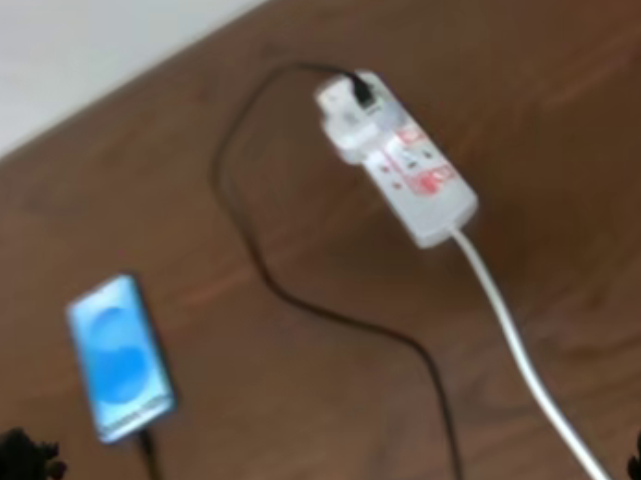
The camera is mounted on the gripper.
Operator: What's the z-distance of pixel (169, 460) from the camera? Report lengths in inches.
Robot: Depth: 19.8 in.
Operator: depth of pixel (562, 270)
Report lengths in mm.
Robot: Pixel (562, 270) sits about 480 mm away.
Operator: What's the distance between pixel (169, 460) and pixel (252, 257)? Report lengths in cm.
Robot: I'd say 19.5 cm.
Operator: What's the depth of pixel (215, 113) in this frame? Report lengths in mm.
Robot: I'd say 680 mm.
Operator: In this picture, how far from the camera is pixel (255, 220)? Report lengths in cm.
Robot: Around 59.3 cm.
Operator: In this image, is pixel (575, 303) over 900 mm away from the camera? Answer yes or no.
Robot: no
